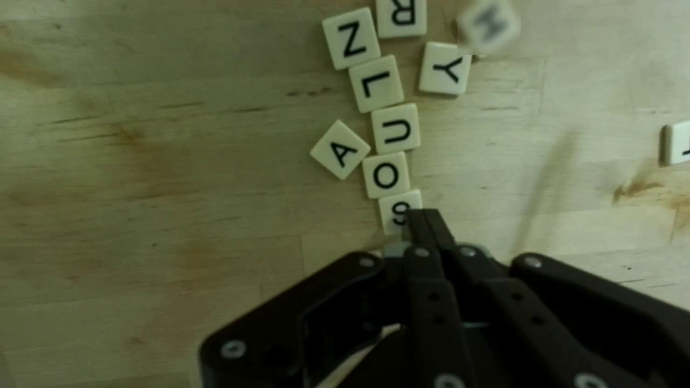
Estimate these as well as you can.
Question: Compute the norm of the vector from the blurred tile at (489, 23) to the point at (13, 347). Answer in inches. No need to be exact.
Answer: 10 in

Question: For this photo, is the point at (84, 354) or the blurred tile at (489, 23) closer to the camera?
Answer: The blurred tile at (489, 23)

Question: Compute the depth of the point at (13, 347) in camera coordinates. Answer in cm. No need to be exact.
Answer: 19 cm

